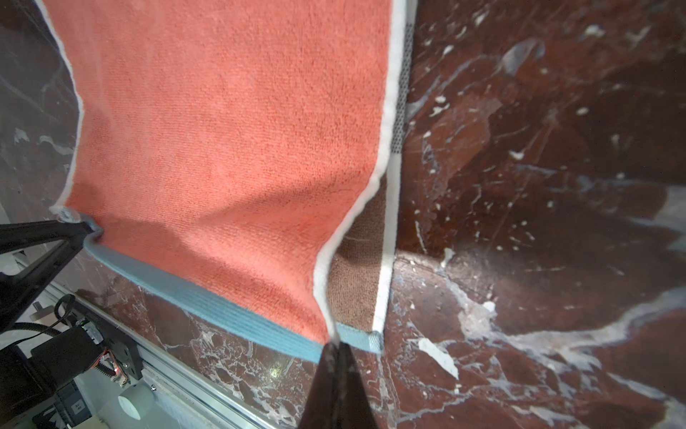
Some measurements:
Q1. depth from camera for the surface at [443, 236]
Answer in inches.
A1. 4.5 inches.

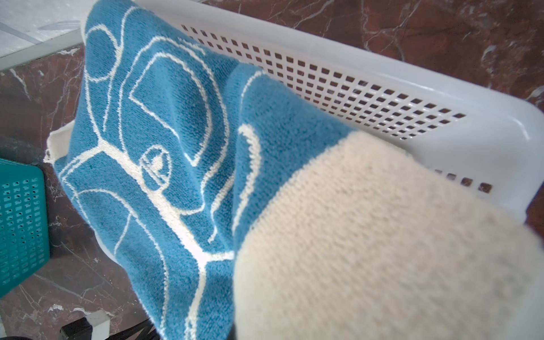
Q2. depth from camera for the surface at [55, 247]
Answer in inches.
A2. 15.9 inches.

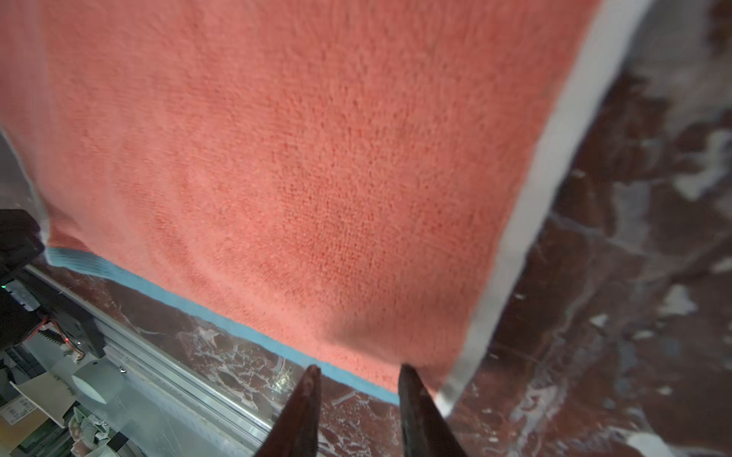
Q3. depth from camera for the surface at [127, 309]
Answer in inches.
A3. 8.3 inches.

